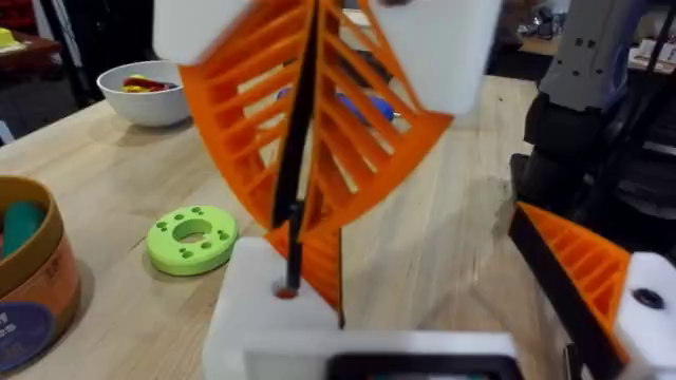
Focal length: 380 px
From this vantage point, how far off is pixel 333,254? Answer: 5.6 inches
How far is pixel 434,91 from where the picture was taken? Answer: 4.2 inches
Give me the depth of pixel 81,352. Answer: 11.8 inches
What's the depth to pixel 304,184? Answer: 19.7 inches
From this vantage point, how far off is pixel 454,83? Answer: 4.1 inches
